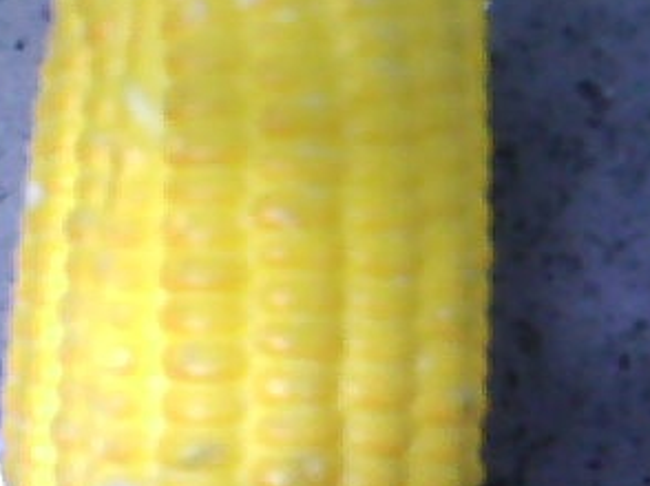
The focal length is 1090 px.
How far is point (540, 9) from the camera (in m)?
0.140
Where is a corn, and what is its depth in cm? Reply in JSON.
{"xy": [248, 361], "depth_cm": 9.6}
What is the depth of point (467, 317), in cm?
10.2
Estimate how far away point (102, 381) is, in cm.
9.9
